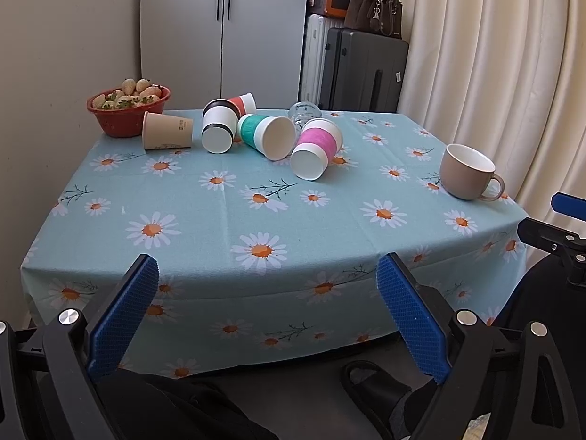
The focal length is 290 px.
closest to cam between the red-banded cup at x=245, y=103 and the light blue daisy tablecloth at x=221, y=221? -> The light blue daisy tablecloth is the nearer one.
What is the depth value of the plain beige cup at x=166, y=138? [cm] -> Maybe 48.0 cm.
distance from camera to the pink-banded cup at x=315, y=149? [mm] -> I'd estimate 423 mm.
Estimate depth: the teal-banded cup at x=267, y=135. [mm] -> Approximately 466 mm.
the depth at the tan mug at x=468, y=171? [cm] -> The camera is 38.7 cm from the tan mug at x=468, y=171.
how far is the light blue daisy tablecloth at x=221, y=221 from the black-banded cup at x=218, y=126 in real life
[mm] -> ~191 mm
